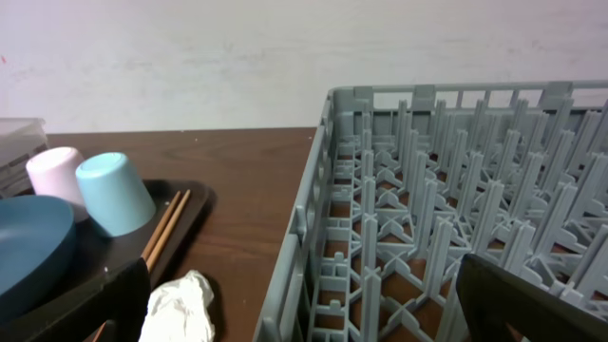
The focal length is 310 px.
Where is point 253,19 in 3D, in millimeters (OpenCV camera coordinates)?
(-83, -259, 530)

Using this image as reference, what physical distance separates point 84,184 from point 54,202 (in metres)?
0.067

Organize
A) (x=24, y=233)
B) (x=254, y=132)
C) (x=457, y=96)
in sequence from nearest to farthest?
1. (x=24, y=233)
2. (x=457, y=96)
3. (x=254, y=132)

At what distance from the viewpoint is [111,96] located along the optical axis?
0.637m

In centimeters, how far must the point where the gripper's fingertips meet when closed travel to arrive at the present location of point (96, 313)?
5.3

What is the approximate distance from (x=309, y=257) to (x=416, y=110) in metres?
0.342

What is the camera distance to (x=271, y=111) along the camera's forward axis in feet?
2.012

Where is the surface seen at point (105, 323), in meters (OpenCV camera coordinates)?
(-0.052, 0.041, 0.081)

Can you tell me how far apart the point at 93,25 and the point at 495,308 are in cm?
72.3

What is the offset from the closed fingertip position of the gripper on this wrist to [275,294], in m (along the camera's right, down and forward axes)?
(-0.013, 0.029, 0.063)

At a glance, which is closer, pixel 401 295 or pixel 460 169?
pixel 401 295

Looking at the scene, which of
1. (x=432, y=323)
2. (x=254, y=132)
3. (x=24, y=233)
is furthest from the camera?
(x=254, y=132)

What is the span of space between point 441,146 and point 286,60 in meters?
0.303

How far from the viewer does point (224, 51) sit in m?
0.564

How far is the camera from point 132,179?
36.7 centimetres

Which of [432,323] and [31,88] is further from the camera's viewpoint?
[31,88]

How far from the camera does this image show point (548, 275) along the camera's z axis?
0.850 feet

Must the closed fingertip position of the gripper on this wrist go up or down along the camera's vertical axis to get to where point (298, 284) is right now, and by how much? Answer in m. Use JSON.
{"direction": "down", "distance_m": 0.037}

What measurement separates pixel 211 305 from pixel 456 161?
0.319 m

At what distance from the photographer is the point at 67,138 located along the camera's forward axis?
67.0 cm

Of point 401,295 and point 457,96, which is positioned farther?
point 457,96

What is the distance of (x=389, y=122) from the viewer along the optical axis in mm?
503

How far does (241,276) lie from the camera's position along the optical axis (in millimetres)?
308

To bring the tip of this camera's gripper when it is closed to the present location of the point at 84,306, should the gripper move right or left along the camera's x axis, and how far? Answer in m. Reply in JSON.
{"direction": "left", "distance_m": 0.049}

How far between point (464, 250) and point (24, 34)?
2.704 feet

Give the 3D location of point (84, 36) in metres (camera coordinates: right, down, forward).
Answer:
(-0.413, -0.253, 0.580)

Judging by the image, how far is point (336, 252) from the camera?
1.028 feet
